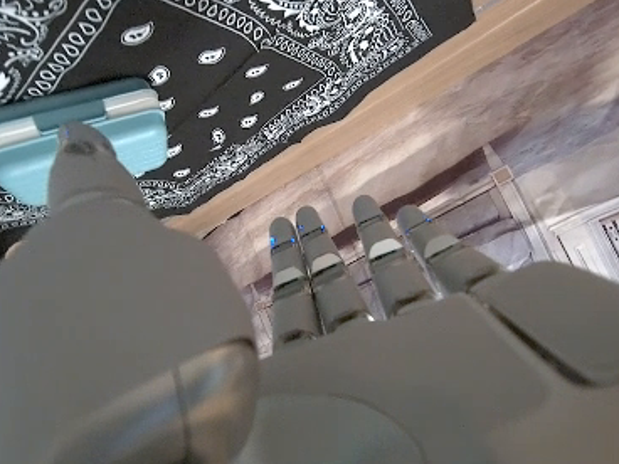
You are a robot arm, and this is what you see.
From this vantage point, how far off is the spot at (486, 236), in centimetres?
68.0cm
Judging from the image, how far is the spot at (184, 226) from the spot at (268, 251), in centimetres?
21.3cm
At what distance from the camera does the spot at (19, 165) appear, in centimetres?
23.6cm
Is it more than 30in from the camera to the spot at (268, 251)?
Yes
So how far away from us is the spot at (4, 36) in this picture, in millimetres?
191mm
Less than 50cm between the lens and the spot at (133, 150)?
Yes
